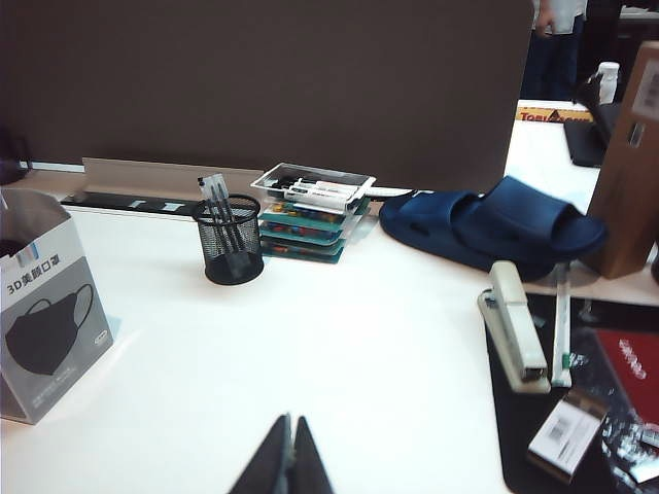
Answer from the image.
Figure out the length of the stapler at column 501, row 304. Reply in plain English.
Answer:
The estimate for the length of the stapler at column 501, row 304 is 5.8 in.
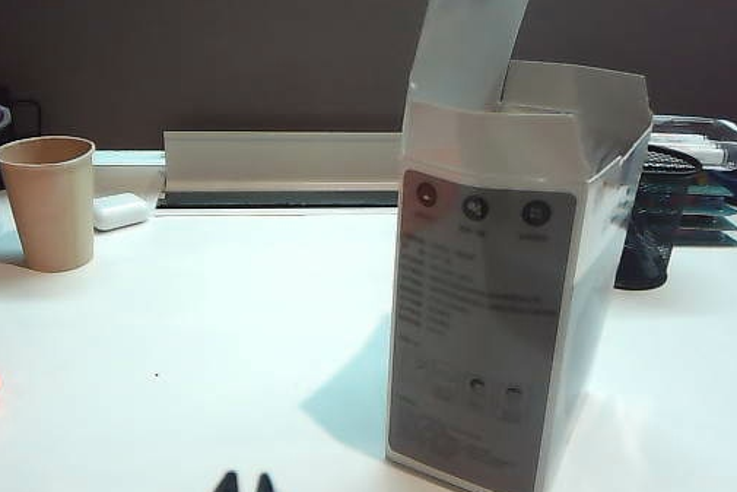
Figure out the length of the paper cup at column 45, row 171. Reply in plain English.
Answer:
The estimate for the length of the paper cup at column 45, row 171 is 4.3 in.
